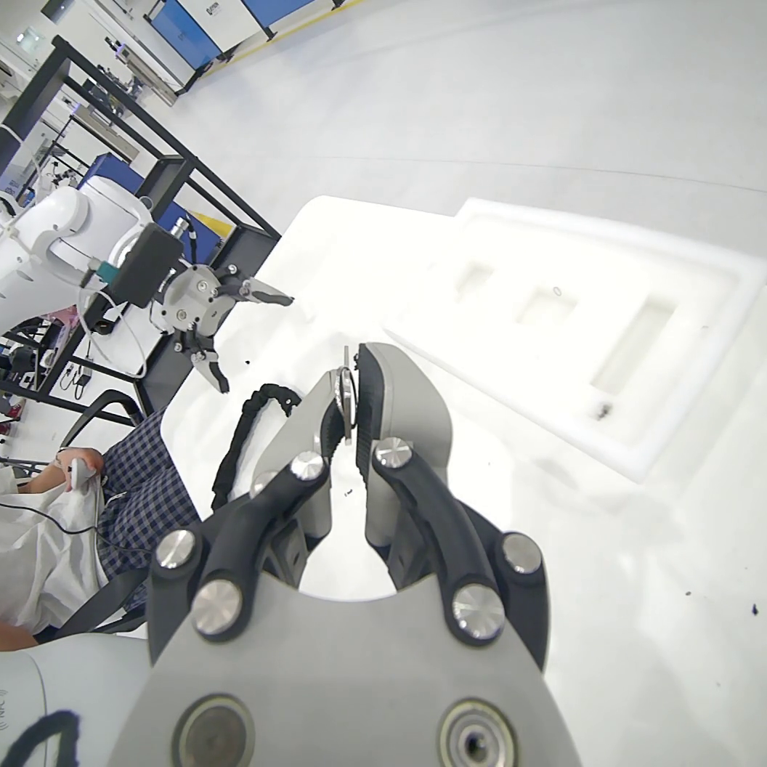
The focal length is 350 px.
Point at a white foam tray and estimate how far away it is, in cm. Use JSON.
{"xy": [595, 328], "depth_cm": 31.3}
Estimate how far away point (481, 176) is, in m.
1.273
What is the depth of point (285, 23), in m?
3.342
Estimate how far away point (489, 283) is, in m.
0.391
